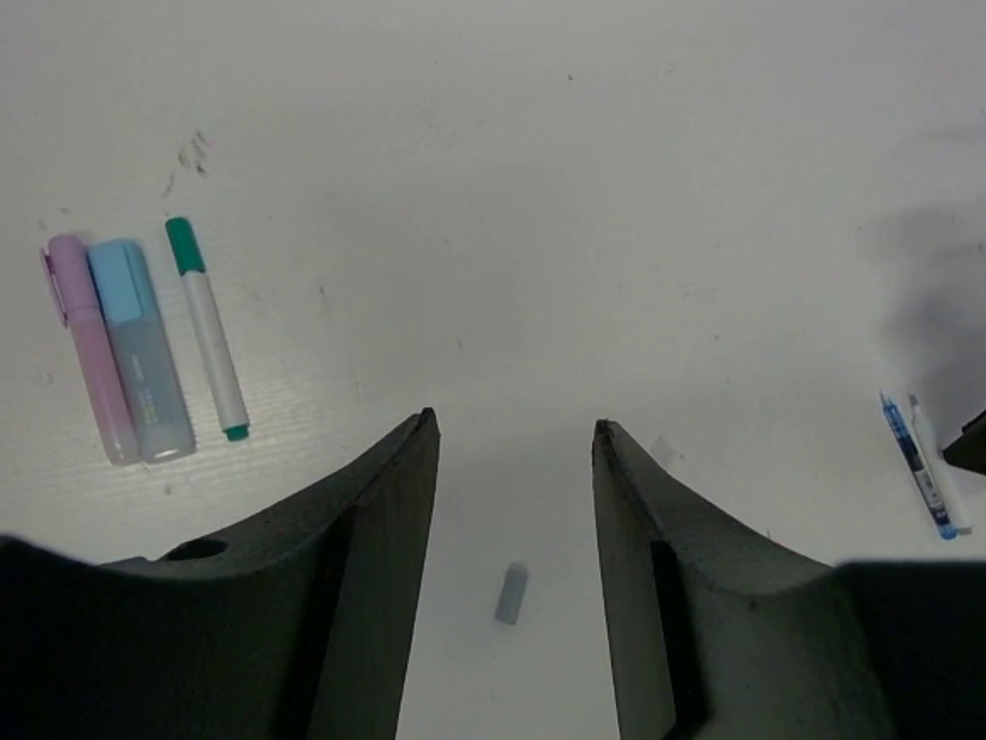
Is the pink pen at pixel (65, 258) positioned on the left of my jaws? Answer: Yes.
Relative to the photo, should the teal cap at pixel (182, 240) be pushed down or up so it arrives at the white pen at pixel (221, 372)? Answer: Down.
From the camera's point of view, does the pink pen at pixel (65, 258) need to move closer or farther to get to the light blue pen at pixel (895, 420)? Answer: Farther.
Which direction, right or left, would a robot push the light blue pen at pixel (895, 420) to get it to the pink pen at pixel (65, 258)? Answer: Left.
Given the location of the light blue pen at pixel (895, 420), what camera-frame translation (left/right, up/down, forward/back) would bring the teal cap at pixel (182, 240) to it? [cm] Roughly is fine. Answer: 47 centimetres to the right, 11 centimetres down, 14 centimetres forward.
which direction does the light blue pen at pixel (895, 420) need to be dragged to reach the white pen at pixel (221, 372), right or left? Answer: Left.
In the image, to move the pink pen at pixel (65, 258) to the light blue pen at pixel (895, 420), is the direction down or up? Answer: Down.
